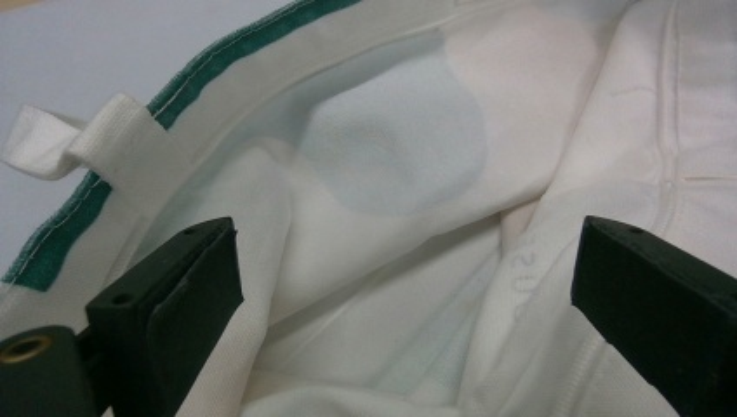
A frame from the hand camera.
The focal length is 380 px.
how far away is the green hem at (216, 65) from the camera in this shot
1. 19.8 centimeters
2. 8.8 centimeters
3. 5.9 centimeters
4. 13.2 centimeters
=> 4
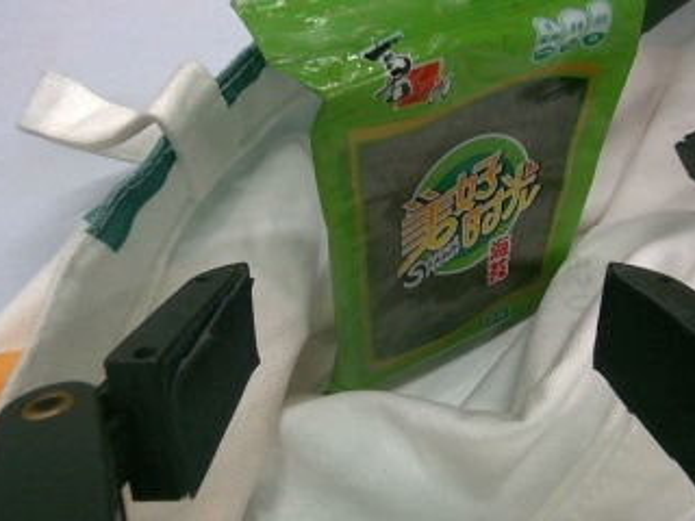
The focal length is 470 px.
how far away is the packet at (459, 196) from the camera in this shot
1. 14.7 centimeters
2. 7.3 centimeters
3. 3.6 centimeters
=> 1
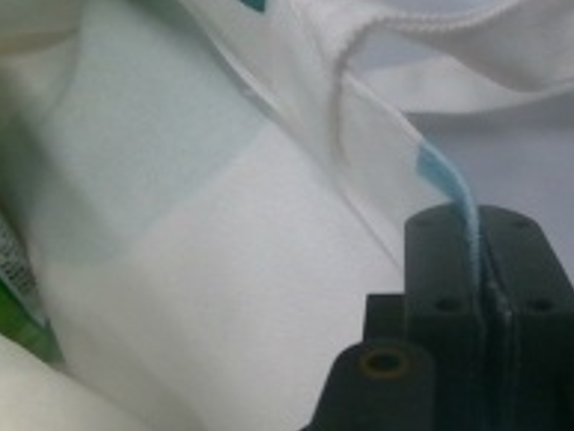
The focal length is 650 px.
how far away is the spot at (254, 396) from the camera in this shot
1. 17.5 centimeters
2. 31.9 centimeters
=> 1
